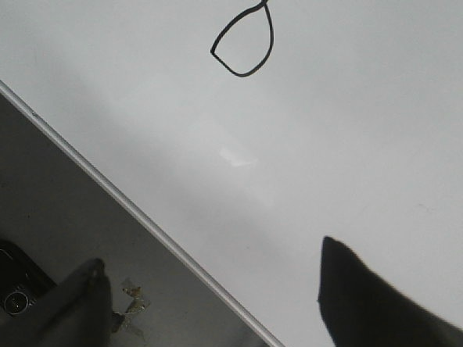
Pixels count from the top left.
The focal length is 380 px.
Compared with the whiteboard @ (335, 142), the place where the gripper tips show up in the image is lower.
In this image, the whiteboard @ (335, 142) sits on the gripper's right.
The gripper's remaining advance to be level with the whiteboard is 8.7 in.
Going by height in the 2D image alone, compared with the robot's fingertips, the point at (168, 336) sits lower.
